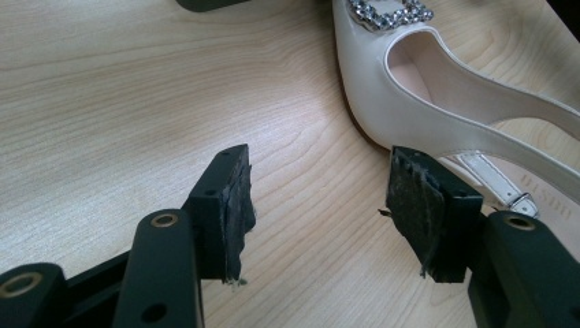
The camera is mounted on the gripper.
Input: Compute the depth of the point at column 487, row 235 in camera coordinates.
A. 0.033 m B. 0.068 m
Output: B
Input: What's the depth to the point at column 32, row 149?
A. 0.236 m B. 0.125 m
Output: B
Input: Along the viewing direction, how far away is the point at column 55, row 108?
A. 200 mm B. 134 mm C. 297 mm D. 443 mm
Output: B
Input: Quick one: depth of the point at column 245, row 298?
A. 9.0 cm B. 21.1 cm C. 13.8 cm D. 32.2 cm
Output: C
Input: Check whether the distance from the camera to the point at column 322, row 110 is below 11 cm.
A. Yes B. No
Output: B
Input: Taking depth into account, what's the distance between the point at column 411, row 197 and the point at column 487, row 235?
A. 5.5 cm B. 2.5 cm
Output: B
